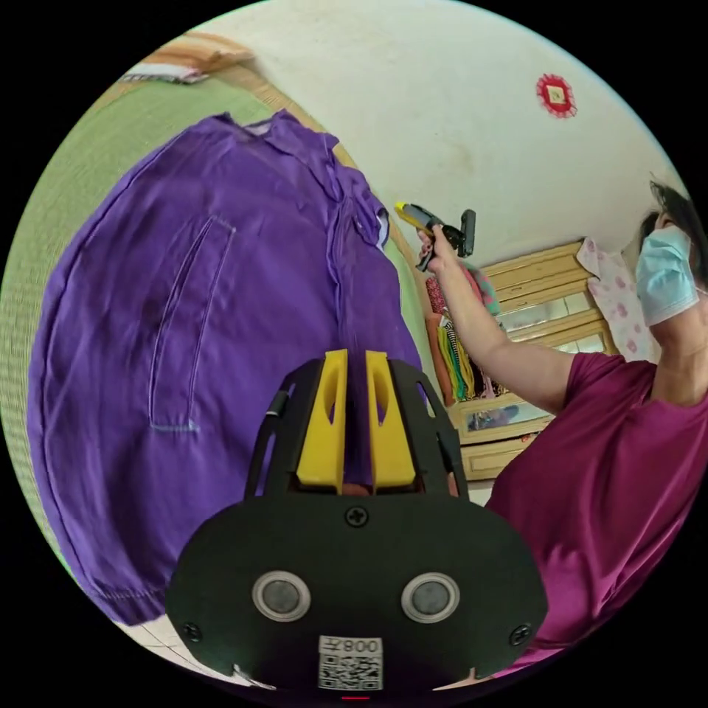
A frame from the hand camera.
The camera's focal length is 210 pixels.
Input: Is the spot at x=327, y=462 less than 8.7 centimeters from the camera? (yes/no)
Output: yes
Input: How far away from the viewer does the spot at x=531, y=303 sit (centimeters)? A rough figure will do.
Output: about 161 centimeters
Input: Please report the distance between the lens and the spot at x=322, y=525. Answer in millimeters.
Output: about 44 millimeters
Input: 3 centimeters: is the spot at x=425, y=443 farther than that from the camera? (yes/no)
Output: yes
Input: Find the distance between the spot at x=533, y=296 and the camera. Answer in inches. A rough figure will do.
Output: about 63 inches
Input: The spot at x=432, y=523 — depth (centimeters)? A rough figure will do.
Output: about 4 centimeters
